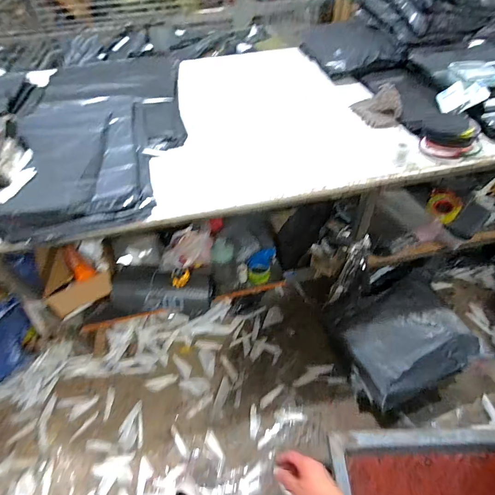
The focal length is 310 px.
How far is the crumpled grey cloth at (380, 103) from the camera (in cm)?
113.8
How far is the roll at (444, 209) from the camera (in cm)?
127.4
